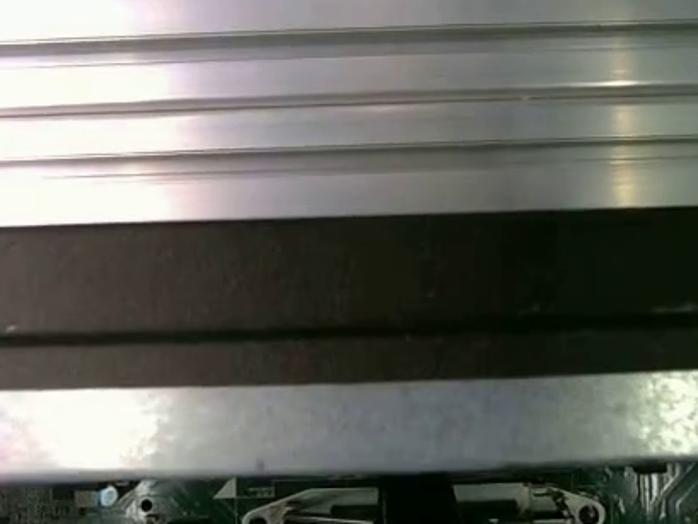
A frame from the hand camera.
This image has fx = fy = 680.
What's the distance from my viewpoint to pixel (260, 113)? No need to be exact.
Looks like 23 centimeters.

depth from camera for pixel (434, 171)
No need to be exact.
Pixel (434, 171) sits about 23 centimeters away.

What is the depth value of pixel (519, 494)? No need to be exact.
Depth: 19 centimeters.

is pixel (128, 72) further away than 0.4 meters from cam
no

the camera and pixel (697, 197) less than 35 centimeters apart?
yes

